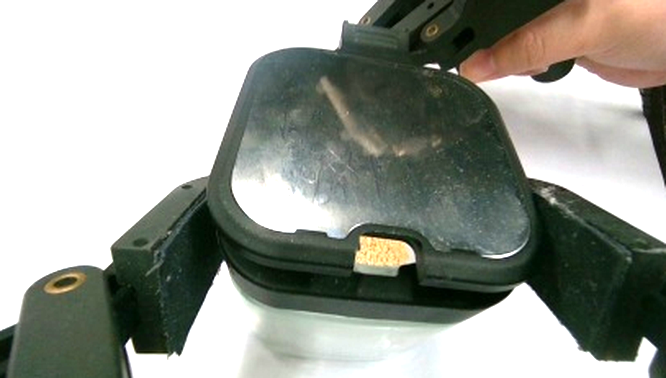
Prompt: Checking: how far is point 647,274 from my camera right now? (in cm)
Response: 6.5

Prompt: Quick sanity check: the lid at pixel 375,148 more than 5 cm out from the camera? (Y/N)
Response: Y

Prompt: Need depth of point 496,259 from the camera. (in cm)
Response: 7.1

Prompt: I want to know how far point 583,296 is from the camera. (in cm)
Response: 7.4

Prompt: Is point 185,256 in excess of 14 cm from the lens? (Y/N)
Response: N

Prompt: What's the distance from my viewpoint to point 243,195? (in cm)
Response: 7.1

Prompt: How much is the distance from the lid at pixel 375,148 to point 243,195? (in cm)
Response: 3.2

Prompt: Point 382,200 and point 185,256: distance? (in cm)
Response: 4.4

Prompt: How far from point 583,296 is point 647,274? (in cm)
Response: 1.2

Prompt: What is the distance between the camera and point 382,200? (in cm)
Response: 7.5

